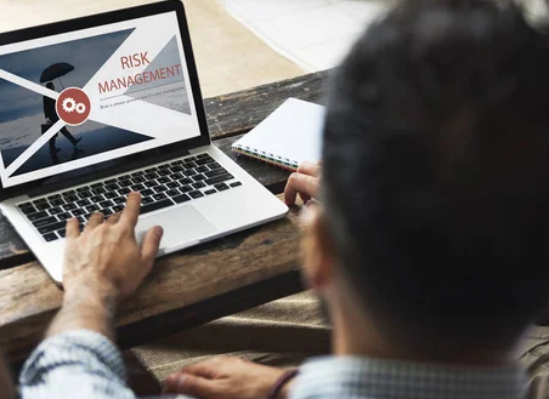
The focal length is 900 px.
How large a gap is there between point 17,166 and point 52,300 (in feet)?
0.87

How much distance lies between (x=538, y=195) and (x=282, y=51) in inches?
110

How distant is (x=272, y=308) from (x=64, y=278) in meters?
0.52

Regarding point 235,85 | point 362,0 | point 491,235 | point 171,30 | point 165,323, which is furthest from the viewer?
point 362,0

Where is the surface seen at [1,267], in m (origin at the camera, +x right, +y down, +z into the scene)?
(-0.35, 0.09, 1.18)

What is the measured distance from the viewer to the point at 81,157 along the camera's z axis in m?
1.30

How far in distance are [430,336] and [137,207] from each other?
631 mm

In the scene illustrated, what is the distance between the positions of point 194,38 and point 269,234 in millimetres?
2256

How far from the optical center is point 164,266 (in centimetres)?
116

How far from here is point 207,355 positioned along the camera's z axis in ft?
4.78

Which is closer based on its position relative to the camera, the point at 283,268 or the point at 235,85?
the point at 283,268

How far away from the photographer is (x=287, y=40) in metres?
3.39

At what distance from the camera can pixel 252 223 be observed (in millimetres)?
1235

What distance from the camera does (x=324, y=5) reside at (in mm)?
3714

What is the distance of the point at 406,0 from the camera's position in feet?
2.03

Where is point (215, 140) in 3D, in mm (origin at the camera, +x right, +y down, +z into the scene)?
(-96, -97, 1462)

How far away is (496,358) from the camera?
0.65m

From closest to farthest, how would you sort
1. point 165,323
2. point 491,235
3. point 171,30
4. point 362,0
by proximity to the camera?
point 491,235 < point 165,323 < point 171,30 < point 362,0

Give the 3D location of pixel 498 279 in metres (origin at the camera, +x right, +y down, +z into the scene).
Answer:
(0.15, 0.05, 0.58)

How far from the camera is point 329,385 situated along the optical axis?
25.4 inches

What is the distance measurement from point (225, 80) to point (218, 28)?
1.56 feet

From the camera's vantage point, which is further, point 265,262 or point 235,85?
point 235,85

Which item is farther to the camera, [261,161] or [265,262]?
[261,161]
